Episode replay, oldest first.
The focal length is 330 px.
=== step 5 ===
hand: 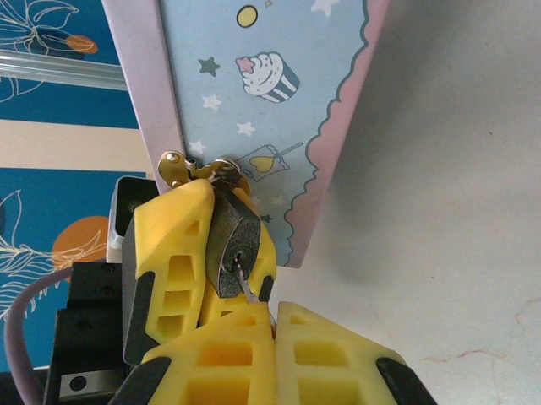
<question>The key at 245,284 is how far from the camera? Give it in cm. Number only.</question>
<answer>12.0</answer>
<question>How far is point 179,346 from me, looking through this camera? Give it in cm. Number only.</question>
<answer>6.8</answer>
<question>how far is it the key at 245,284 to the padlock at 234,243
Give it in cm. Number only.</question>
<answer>1.8</answer>
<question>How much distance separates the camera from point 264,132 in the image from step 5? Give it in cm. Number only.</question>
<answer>12.1</answer>
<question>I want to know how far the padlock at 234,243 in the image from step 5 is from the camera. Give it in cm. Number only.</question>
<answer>11.1</answer>
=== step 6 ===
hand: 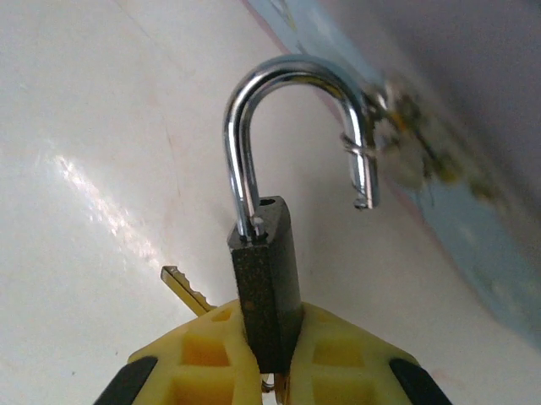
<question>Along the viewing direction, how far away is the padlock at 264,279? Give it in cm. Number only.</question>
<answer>6.7</answer>
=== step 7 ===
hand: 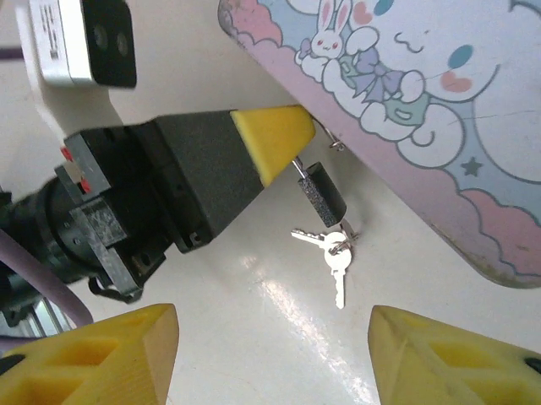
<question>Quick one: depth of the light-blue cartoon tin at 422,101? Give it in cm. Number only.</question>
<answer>11.2</answer>
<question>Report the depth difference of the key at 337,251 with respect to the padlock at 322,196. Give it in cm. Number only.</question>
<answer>3.1</answer>
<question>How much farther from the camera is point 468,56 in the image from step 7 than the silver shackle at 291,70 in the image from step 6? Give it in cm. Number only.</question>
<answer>4.0</answer>
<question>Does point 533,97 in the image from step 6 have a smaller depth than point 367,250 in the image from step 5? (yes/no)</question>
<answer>Yes</answer>
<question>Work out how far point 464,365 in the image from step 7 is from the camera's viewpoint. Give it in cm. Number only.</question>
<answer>7.3</answer>
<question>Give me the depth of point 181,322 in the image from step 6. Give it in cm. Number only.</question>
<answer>11.7</answer>
